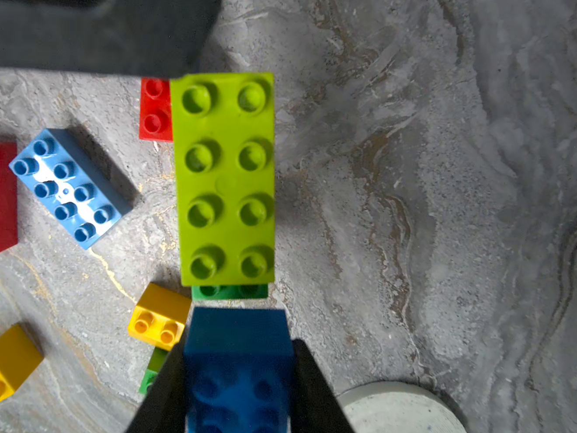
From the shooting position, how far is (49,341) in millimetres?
190

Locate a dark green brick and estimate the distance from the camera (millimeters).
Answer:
(228, 291), 110 millimeters

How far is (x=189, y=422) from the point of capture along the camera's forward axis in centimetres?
8.6

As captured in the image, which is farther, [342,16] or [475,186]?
[475,186]

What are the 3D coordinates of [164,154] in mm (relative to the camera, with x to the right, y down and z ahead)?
(-80, -37, 175)

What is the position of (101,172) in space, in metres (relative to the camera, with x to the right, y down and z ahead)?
(-0.120, -0.026, 0.170)

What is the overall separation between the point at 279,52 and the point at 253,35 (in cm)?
1.8

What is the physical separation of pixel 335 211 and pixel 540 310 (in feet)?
0.54

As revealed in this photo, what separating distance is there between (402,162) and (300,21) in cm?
10.4

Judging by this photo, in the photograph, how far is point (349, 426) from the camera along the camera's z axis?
0.229 feet

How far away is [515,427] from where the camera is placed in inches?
10.53

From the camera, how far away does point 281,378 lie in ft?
0.29

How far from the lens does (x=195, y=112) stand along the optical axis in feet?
0.28

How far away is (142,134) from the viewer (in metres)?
0.14

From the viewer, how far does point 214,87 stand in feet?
0.28

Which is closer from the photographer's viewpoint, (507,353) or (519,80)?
(519,80)

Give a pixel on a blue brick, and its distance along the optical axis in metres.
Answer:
(237, 359), 0.084 metres

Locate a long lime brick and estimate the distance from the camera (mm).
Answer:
(224,178), 91 mm

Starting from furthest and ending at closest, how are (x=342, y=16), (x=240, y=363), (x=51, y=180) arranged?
(x=342, y=16) > (x=51, y=180) > (x=240, y=363)

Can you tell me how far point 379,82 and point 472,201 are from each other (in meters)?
0.10
